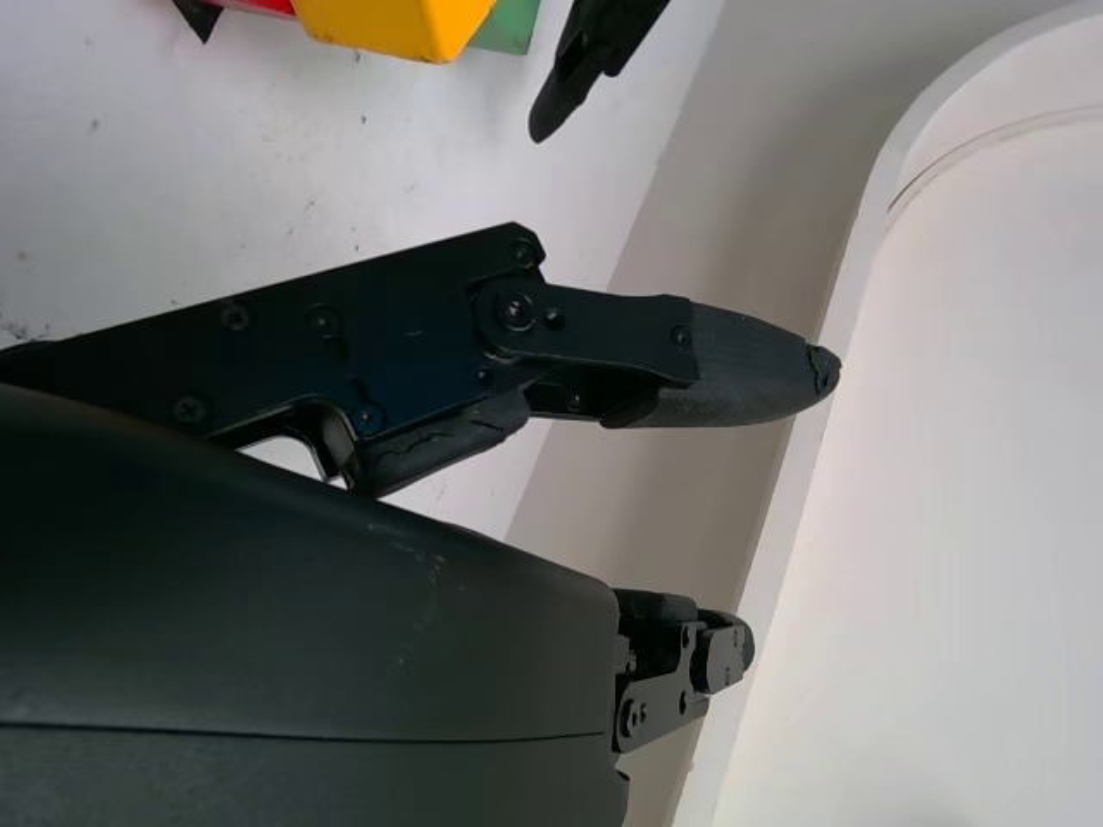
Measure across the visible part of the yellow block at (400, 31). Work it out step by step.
Real span ≈ 4.8 cm
Edges: (305, 31), (476, 31)
Span in pixels = 476 - 305 = 171 px
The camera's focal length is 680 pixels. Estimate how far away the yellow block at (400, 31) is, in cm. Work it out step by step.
Distance from the camera = focal length · real span / span in pixels = 680 · 4.8 / 171 = 19.1 cm
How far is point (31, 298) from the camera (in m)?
0.188
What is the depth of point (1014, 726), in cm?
60.3
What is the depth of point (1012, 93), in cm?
77.4
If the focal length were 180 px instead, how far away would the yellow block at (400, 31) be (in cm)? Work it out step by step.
Distance from the camera = focal length · real span / span in pixels = 180 · 4.8 / 171 = 5.1 cm
